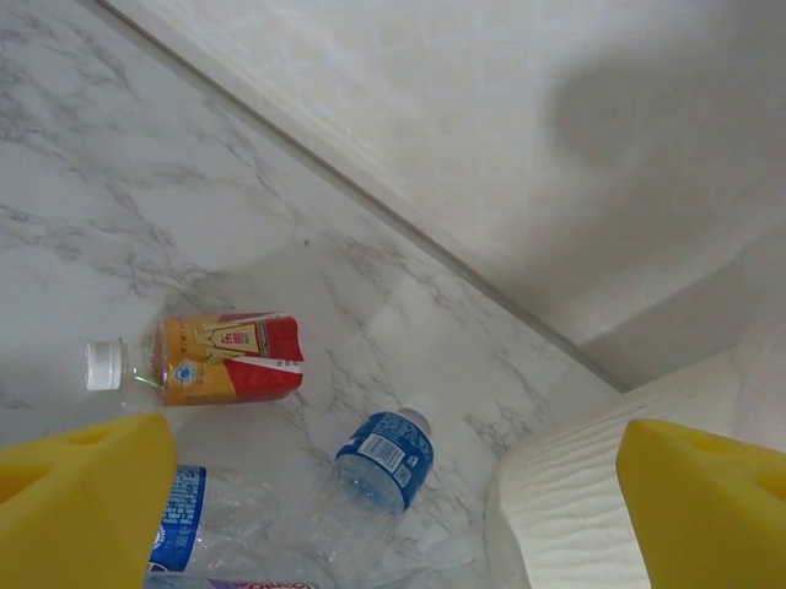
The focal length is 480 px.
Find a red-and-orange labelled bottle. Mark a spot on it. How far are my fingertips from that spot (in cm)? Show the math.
Where the fingertips would meet: pixel (396, 442), depth ≈ 9.5 cm
Red-and-orange labelled bottle: pixel (238, 356), depth ≈ 31.4 cm
Ahead = object depth - fingertip depth = 31.4 - 9.5 = 21.9 cm
Right of the fingertips ≈ -10.1 cm
Down from the fingertips ≈ 1.2 cm
Total distance = √(ahead² + right² + down²) = √(21.9² + (-10.1)² + 1.2²) = 24.1 cm
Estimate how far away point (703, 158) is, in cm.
43.3
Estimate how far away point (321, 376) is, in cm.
40.8
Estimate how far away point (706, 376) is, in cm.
32.5
